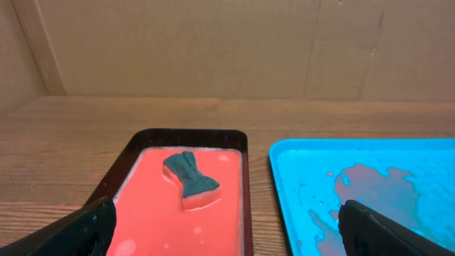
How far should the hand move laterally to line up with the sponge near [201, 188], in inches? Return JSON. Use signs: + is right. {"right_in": -1.3}
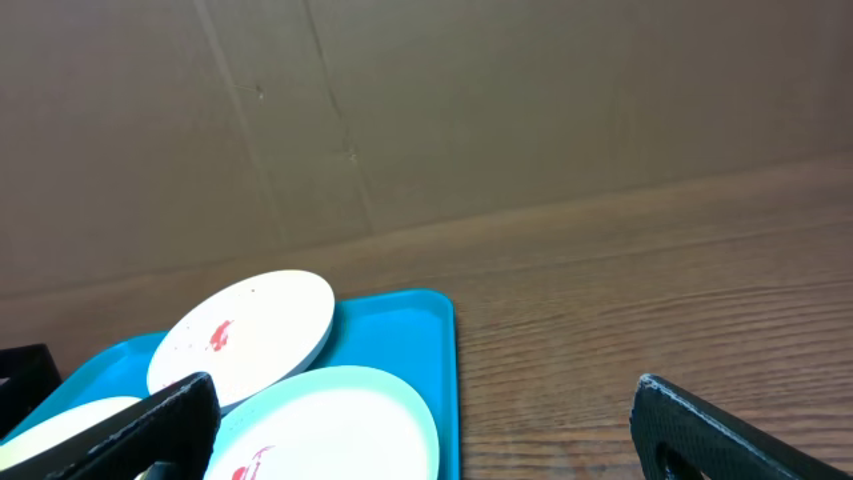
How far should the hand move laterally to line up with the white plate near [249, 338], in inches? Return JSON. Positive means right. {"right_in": -7.2}
